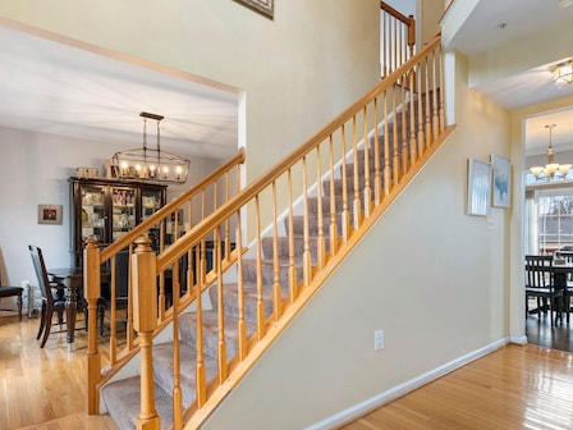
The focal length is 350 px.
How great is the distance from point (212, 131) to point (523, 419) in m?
4.87

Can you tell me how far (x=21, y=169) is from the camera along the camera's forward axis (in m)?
4.95

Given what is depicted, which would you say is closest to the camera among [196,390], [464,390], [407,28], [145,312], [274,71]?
[145,312]

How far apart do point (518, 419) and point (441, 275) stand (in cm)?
107

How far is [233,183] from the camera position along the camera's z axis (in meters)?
5.58

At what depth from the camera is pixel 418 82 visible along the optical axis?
10.0 feet

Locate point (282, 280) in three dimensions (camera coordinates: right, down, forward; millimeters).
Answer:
(-33, 436, 2284)

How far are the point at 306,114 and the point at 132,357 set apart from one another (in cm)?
254

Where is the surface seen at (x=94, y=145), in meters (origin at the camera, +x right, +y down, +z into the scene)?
(-3.11, -1.11, 5.61)

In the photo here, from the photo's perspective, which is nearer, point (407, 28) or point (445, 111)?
point (445, 111)

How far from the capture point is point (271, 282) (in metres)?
2.42

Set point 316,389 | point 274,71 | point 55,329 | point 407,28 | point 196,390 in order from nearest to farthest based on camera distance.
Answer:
1. point 196,390
2. point 316,389
3. point 274,71
4. point 55,329
5. point 407,28

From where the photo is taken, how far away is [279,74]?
3.23m

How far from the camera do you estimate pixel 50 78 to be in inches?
135

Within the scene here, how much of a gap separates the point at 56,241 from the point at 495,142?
5.91 meters

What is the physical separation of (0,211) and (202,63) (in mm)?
4096

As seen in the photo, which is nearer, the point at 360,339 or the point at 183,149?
the point at 360,339

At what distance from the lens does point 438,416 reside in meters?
2.22

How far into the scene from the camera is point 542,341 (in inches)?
153

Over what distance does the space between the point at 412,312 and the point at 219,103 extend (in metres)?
3.11

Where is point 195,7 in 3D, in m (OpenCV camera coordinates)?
(-0.70, -1.57, 2.73)

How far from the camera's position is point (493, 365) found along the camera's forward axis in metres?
3.13

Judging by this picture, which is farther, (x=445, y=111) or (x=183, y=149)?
(x=183, y=149)
